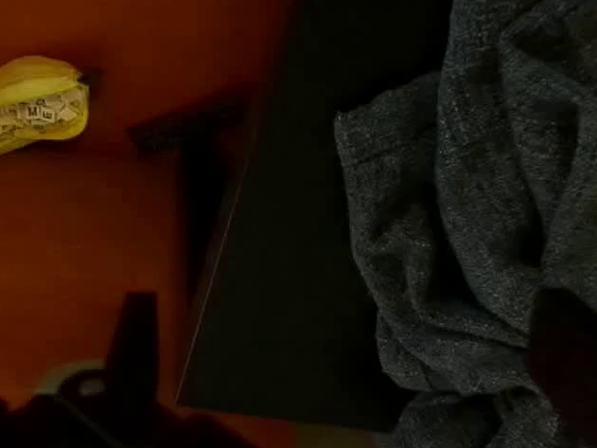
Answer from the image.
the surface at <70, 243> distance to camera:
81 cm
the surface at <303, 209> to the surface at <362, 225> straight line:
5 cm
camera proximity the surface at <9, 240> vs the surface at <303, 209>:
the surface at <303, 209>
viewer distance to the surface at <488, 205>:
48 cm
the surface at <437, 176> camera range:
49 cm
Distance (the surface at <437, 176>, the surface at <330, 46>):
12 cm
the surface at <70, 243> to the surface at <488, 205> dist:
52 cm
